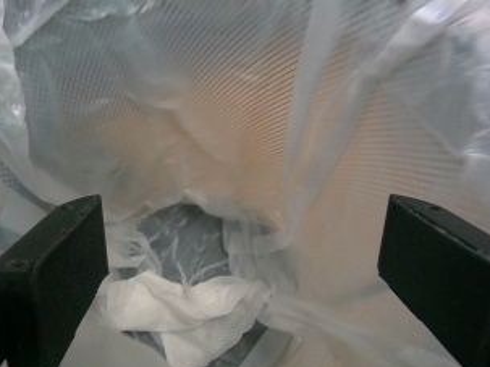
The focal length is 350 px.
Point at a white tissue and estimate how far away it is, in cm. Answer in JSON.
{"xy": [201, 316], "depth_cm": 30.1}
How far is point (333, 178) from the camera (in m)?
0.223
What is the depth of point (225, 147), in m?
0.276
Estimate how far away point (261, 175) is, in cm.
29.2
